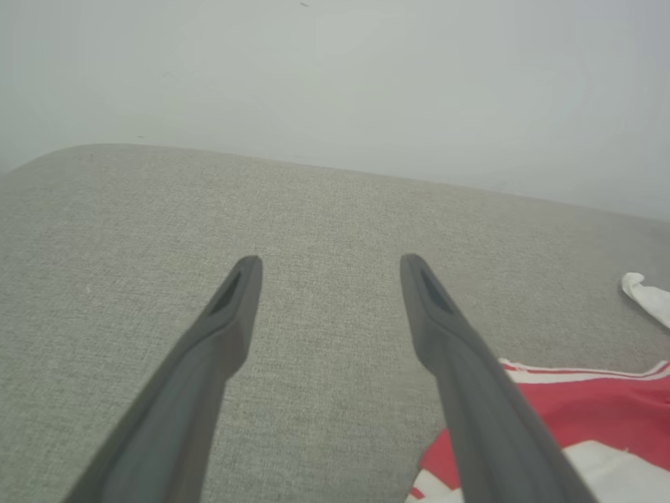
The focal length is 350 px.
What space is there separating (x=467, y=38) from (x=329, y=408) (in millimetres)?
514

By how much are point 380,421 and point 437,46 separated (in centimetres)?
49.9

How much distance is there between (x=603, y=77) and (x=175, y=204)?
610 millimetres

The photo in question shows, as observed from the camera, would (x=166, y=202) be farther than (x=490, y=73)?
No

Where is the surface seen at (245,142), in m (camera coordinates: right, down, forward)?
(-0.152, -0.185, 0.588)

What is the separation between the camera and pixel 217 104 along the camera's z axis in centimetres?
55.5

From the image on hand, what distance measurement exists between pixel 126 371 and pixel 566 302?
30.5 cm

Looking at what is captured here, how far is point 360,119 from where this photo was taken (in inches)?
21.74

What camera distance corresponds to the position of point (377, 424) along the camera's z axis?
7.24 inches

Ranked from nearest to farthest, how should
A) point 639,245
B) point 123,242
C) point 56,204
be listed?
point 123,242 < point 56,204 < point 639,245

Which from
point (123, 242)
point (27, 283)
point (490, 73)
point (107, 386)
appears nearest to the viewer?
point (107, 386)

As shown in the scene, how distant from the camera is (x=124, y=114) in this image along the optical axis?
574mm

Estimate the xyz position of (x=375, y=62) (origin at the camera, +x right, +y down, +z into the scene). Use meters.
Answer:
(0.059, -0.277, 0.501)

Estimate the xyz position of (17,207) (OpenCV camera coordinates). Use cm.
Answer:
(-27.6, -3.8, 29.9)

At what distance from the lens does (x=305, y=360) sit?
0.206 metres

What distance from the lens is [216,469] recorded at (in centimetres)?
16.1

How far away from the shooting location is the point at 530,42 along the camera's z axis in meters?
0.470

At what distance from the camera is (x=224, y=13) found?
477mm

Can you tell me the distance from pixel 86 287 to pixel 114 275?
0.057 feet

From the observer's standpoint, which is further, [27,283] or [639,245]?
[639,245]

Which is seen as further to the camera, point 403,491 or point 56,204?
point 56,204

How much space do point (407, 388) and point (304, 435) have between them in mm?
63

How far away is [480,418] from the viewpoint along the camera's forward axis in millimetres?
61
